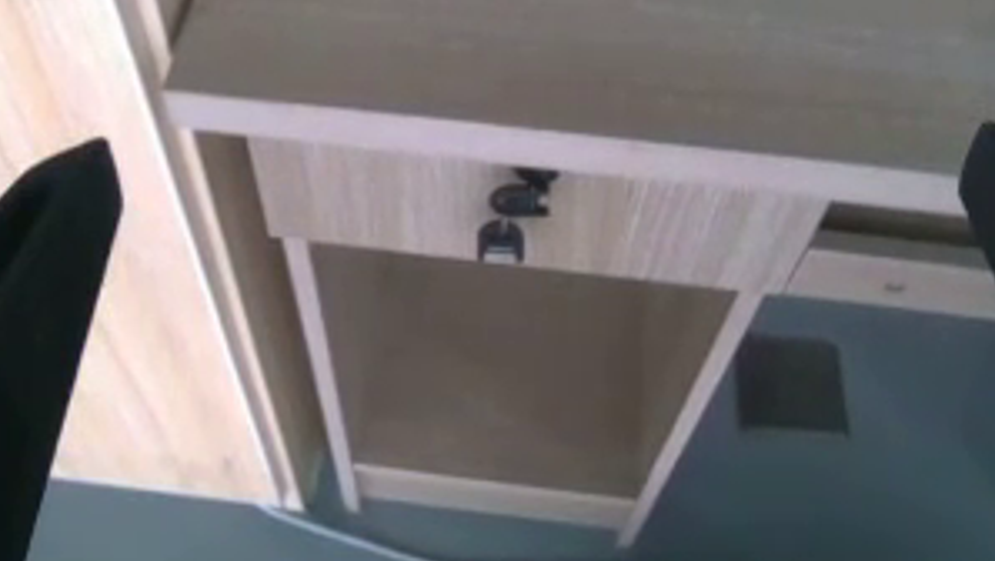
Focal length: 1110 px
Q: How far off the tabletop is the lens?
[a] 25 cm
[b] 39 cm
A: b
